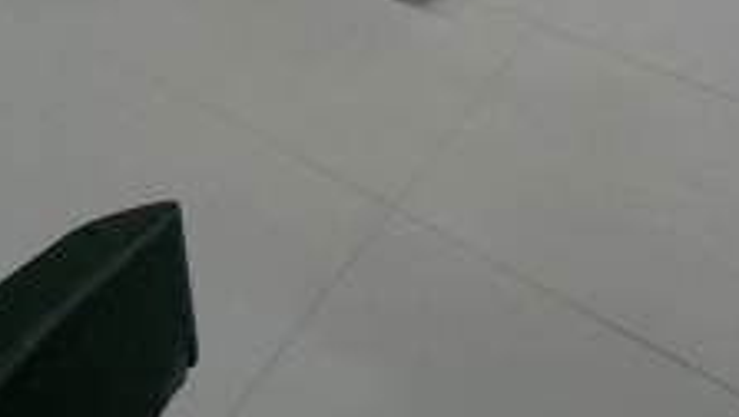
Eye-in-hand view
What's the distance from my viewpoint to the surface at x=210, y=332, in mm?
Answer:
225
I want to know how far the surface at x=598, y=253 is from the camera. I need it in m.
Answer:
0.209
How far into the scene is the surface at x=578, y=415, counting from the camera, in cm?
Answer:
18.7
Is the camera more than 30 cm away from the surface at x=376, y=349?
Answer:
No.
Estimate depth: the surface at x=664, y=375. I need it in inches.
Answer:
7.3
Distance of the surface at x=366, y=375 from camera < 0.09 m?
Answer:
No.
